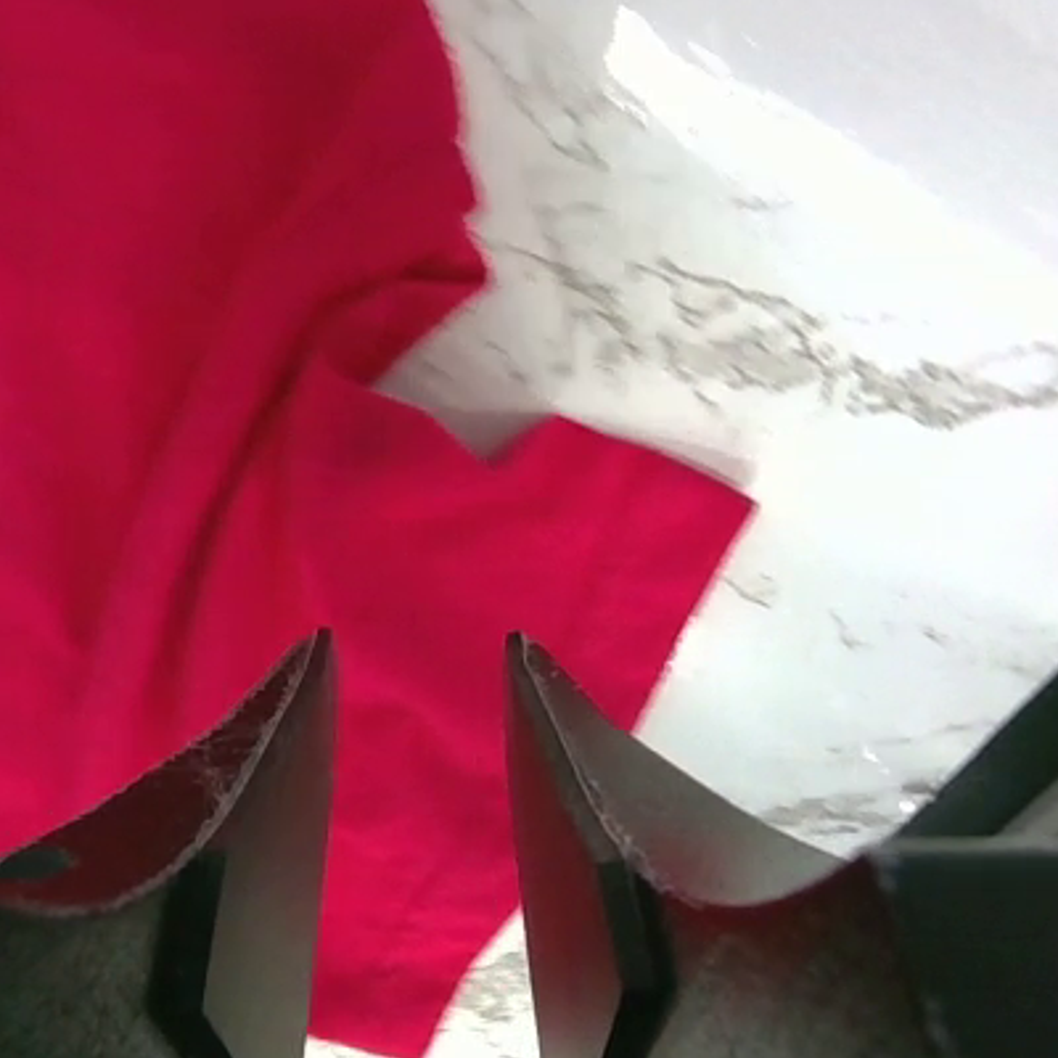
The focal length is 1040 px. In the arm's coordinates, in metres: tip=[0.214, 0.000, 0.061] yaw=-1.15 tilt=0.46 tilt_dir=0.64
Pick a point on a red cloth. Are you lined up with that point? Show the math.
Red cloth: pixel (25, 212)
Spot straight below the gripper: (443, 530)
Gap right in the picture ≈ -0.069 m
Gap up in the picture ≈ 0.056 m
Picture right, in the arm's axes = (cos(yaw), sin(yaw)) = (cos(-1.15), sin(-1.15)) = (0.408, -0.913)
Picture up, in the arm's axes = (-sin(yaw), cos(yaw)) = (0.913, 0.408)
Move = gap right * picture right + gap up * picture up = -0.069 * (0.408, -0.913) + 0.056 * (0.913, 0.408) = (0.023, 0.086) m
Goal = tip + move = (0.214, 0.000) + (0.023, 0.086) = (0.237, 0.086) m
Length of the move = sqrt(0.023^2 + 0.086^2) = 0.089 m
Lined up (within 0.02 m)? 0.089 >= 0.02, so no
